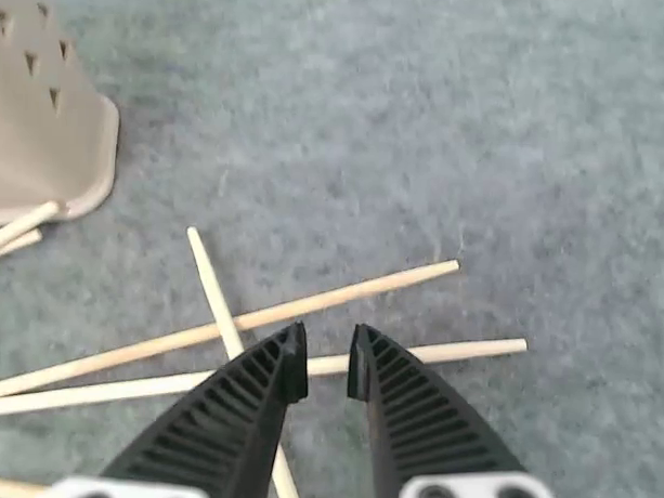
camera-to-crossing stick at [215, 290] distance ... 191mm
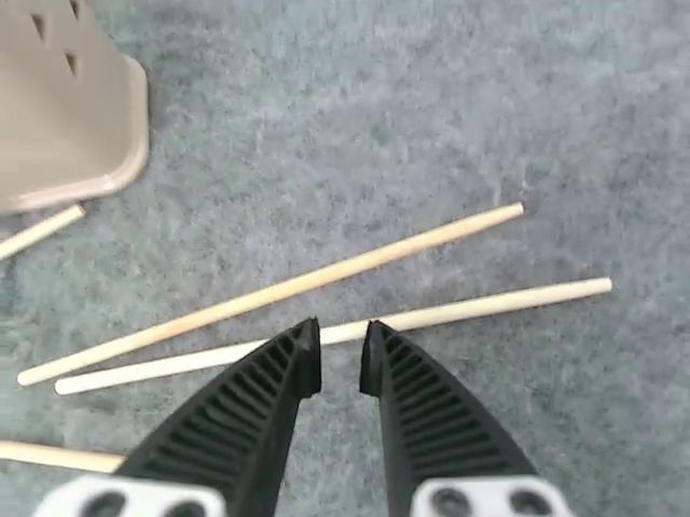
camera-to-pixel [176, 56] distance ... 225mm
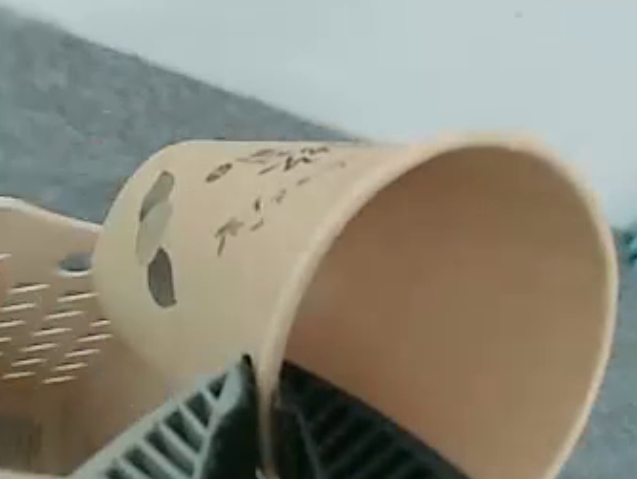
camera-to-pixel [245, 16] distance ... 494mm
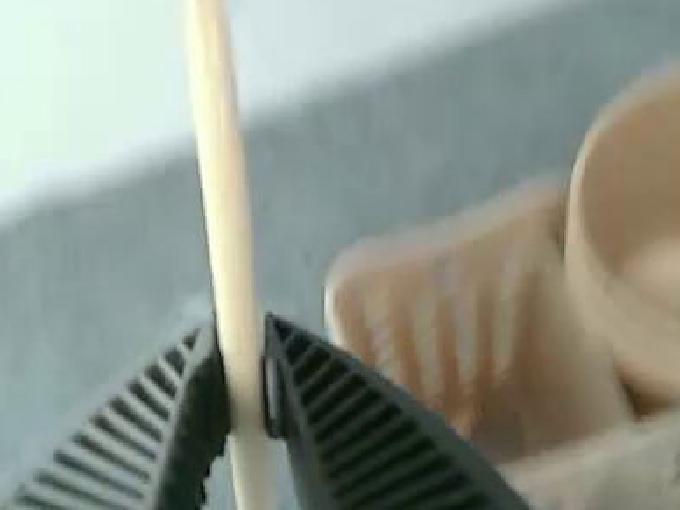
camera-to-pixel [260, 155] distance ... 471mm
